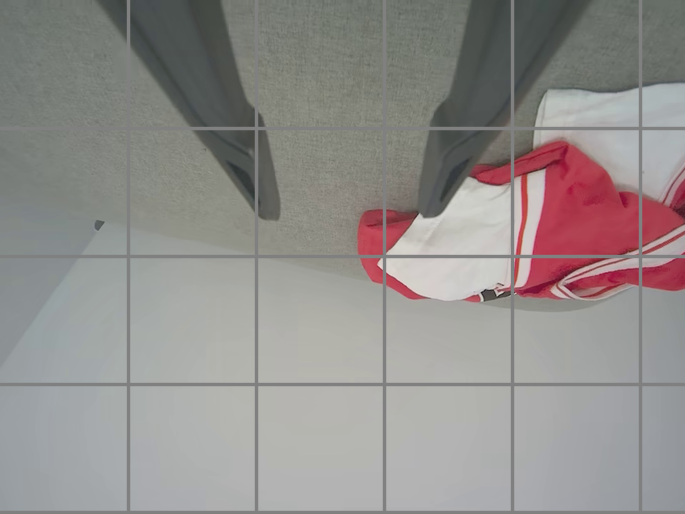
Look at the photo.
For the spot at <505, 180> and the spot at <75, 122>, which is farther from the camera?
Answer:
The spot at <75, 122>.
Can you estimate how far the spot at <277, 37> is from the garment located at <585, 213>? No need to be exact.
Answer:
About 23 centimetres.
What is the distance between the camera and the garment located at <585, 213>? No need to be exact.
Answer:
About 24 centimetres.
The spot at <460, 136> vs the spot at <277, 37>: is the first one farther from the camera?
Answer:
No.
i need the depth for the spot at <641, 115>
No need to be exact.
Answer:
About 21 centimetres.
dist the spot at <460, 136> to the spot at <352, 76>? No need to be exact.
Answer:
About 17 centimetres.
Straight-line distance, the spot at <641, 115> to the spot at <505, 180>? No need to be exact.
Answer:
About 8 centimetres.
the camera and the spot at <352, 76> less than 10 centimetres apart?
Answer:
No.
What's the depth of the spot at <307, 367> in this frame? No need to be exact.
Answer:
About 61 centimetres.
